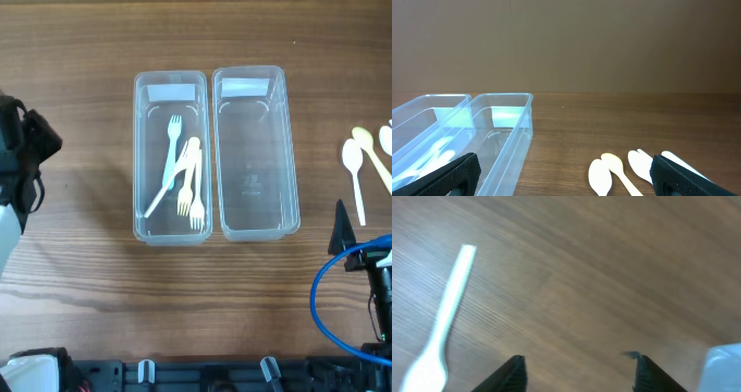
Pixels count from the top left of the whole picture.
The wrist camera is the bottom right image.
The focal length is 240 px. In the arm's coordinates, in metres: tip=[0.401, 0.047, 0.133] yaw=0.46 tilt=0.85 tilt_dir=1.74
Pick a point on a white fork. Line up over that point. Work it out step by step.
White fork: at (442, 333)
Spot straight below the gripper: (533, 366)
Error right in the picture ≈ -0.081 m
Error up in the picture ≈ 0.027 m
Picture right, in the arm's axes = (cos(yaw), sin(yaw)) = (cos(0.46), sin(0.46)) = (0.896, 0.444)
Picture up, in the arm's axes = (-sin(yaw), cos(yaw)) = (-0.444, 0.896)
Move = error right × picture right + error up × picture up = -0.081 × (0.896, 0.444) + 0.027 × (-0.444, 0.896) = (-0.085, -0.012) m
Target = tip + move = (0.401, 0.047) + (-0.085, -0.012) = (0.316, 0.035) m
Length of the move = √((-0.085)² + (-0.012)²) = 0.086 m
Lined up before the move (within 0.02 m)? 0.086 ≥ 0.02, so no
